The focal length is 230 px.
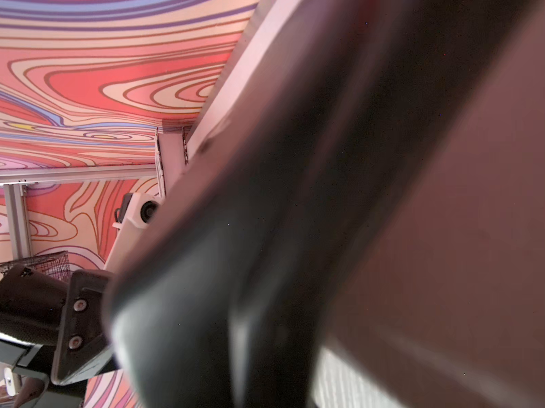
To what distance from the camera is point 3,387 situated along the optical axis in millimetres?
428

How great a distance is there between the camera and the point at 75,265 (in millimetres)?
582

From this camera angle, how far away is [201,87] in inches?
10.28

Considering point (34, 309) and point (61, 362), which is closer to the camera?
point (61, 362)

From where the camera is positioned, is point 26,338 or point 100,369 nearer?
point 100,369

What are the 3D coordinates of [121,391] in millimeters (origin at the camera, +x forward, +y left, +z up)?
(635, 449, -519)

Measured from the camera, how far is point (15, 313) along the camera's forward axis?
0.594ft

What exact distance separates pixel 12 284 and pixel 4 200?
55.3 cm

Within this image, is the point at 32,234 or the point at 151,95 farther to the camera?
the point at 32,234

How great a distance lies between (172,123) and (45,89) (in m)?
0.159

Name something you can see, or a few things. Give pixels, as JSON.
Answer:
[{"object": "calculator", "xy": [251, 247]}]

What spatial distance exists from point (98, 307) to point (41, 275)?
0.115m

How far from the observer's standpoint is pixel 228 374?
5.7 cm

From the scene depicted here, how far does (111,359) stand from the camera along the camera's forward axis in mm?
165

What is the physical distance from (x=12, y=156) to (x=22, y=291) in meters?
0.430

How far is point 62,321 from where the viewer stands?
15.3 centimetres

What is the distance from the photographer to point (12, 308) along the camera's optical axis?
0.180m

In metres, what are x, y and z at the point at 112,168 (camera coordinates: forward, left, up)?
(0.615, 0.462, 0.095)
